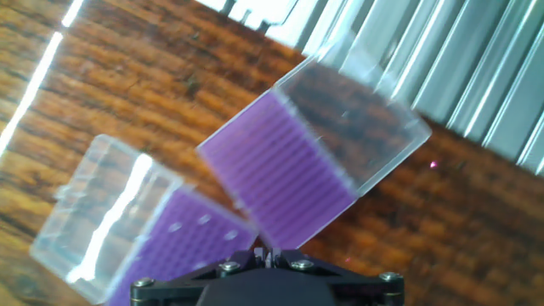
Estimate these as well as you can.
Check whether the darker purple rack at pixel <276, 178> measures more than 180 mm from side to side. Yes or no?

no

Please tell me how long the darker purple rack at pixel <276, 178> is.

17.4 cm

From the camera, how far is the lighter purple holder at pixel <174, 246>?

32.8 cm

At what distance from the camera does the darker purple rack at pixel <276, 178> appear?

32.8 cm

